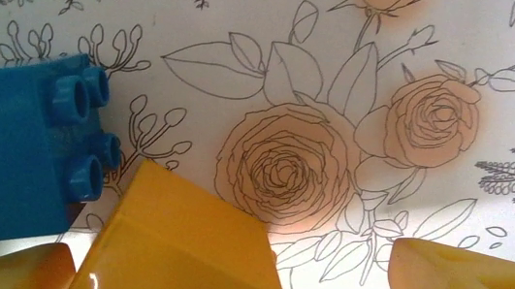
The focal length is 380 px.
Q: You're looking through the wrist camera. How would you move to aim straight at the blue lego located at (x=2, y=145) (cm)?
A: left by 4.0, up by 3.9
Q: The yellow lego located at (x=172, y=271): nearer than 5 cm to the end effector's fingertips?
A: yes
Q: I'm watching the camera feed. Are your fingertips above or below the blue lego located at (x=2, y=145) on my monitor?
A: below
